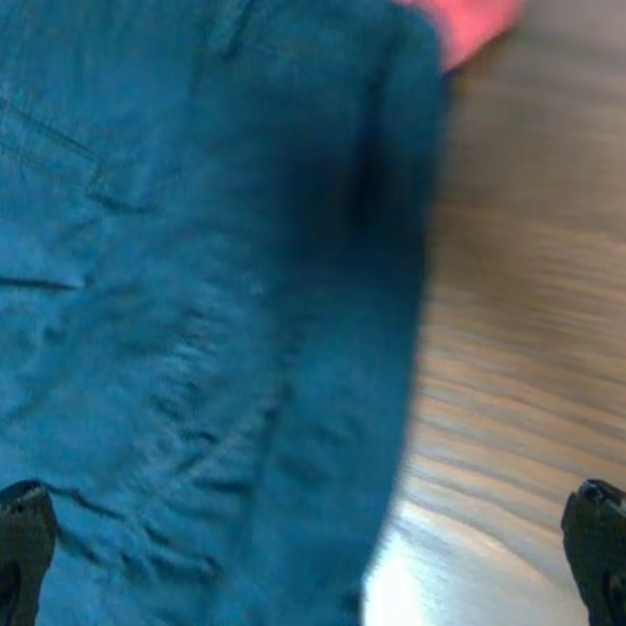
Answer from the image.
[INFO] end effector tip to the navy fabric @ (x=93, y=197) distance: 172 mm.
